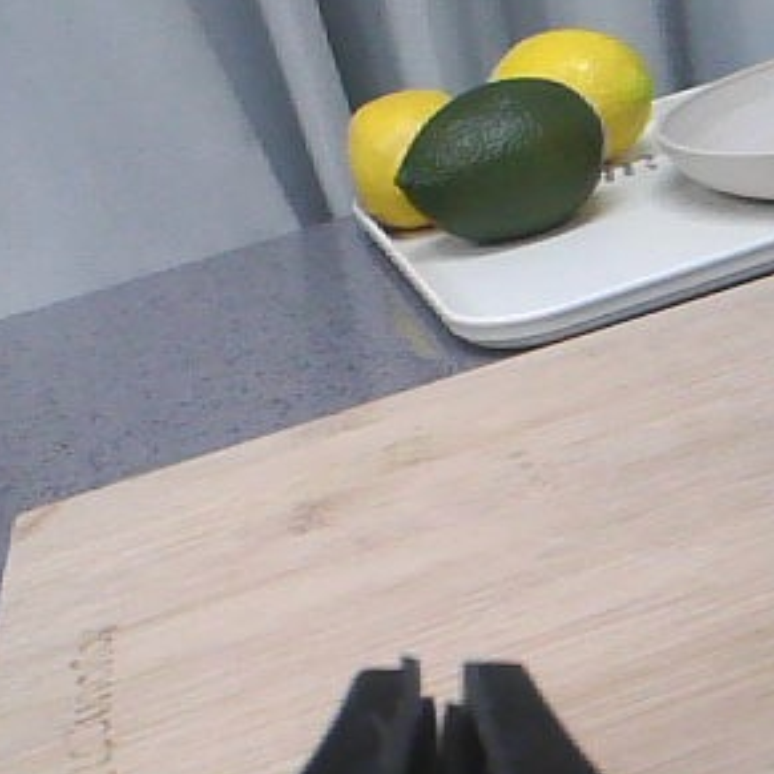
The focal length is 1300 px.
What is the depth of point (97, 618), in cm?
30.3
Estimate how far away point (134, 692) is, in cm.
26.9
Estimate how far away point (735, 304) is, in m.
0.385
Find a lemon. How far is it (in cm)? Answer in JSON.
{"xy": [387, 126], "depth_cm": 58.1}
